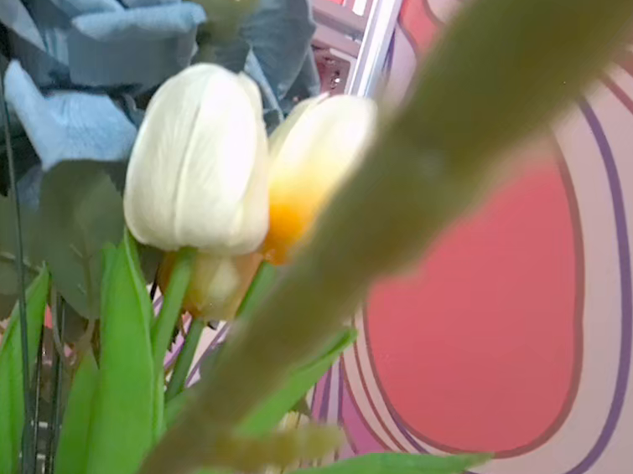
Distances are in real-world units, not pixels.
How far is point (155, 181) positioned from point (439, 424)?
37.1 cm

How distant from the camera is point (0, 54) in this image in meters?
0.139

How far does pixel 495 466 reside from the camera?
1.363ft

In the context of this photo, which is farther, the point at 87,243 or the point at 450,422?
the point at 450,422

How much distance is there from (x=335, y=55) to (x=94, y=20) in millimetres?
415

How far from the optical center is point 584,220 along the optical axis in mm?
420

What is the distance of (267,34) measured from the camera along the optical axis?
185 millimetres

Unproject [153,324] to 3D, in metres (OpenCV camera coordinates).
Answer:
(-0.040, 0.020, 0.137)

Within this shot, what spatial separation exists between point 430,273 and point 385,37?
0.668 ft

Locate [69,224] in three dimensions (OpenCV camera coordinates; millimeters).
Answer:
(-65, -4, 142)

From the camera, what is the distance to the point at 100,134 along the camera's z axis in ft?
0.458

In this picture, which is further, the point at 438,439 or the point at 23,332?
the point at 438,439

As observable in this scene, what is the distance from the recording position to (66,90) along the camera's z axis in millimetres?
146

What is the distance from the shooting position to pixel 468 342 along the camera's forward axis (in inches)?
17.81

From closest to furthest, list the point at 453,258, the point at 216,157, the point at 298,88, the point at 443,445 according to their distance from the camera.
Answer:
1. the point at 216,157
2. the point at 298,88
3. the point at 443,445
4. the point at 453,258

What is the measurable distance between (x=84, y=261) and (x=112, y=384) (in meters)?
0.035

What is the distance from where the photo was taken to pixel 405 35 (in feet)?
1.837

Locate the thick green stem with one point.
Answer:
(275, 337)
